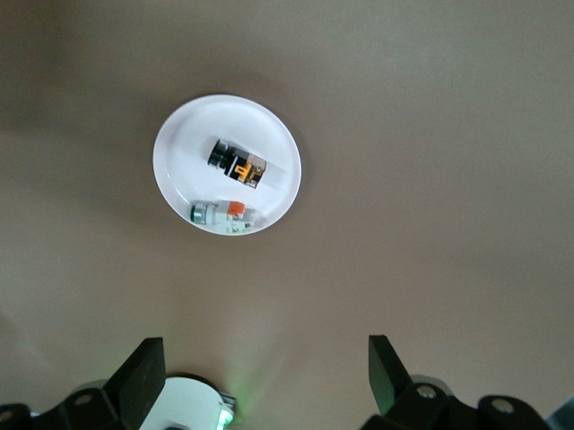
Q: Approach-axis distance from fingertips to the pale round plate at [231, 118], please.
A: 27.0 cm in the pointing direction.
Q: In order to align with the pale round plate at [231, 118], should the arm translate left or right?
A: It's left for the pale round plate at [231, 118].
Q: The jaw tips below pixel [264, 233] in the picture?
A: Yes.
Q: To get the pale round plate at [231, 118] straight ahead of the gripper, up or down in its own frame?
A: You'd move up.
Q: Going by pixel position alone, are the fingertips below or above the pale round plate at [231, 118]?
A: The fingertips appear below the pale round plate at [231, 118] in the image.
